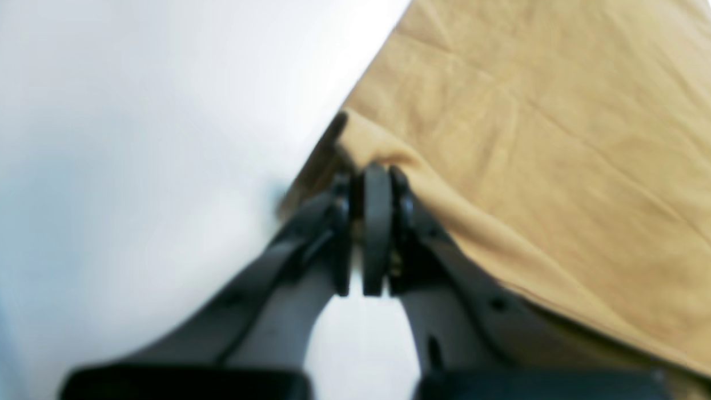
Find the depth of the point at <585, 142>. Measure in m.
0.201 m
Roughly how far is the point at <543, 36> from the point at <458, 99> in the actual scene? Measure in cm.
7.9 cm
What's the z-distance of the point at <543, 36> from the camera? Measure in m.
0.199 m
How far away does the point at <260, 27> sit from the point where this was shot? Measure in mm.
168 mm
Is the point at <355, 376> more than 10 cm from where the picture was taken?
yep
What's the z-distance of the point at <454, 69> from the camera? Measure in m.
0.183 m
